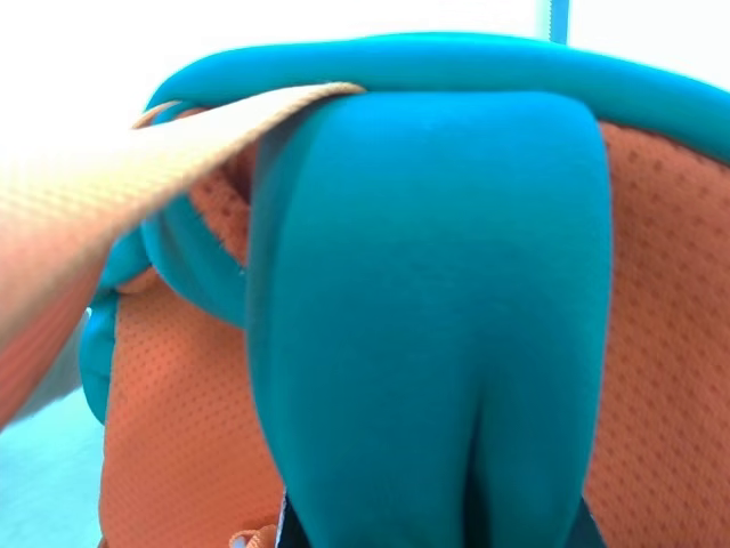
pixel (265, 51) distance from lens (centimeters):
7.2
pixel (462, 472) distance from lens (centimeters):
6.0
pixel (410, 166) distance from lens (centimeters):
5.8
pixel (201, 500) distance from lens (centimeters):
12.6
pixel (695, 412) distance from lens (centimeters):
8.0
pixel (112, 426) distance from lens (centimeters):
13.0
